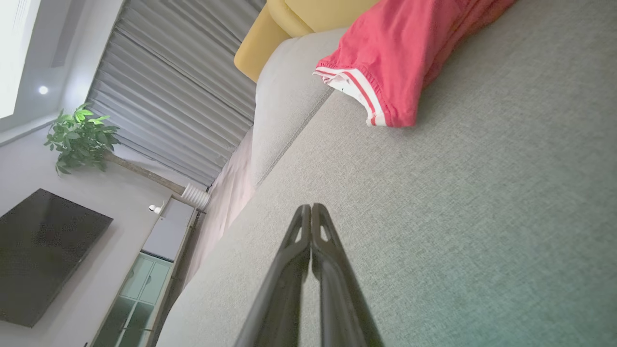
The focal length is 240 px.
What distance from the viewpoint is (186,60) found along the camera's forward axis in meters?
3.179

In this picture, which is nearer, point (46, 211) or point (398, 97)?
point (398, 97)

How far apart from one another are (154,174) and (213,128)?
107.6 centimetres

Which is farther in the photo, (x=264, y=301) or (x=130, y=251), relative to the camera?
(x=130, y=251)

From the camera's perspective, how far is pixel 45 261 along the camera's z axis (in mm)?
1834

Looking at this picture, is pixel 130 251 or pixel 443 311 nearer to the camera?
pixel 443 311

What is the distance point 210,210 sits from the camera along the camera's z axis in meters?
3.026

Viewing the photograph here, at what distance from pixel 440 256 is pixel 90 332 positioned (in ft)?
8.620

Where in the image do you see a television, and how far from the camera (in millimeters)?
(43, 256), 1850 millimeters

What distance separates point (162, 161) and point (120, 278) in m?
2.160

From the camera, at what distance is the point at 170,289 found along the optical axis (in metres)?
2.335

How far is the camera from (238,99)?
3532mm

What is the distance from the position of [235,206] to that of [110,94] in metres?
2.794

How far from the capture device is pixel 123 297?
6.035 ft

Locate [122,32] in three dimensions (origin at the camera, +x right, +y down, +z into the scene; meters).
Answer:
(-2.364, -2.036, 2.885)

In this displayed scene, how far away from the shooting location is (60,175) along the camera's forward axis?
2.500m

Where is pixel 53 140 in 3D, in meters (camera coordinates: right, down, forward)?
(-2.890, -0.598, 2.560)

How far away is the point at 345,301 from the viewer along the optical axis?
0.061 m
